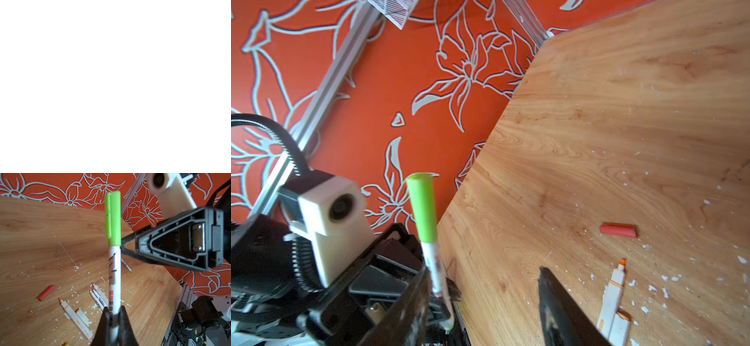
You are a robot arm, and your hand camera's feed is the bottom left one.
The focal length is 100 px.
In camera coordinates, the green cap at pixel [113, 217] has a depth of 75 mm.
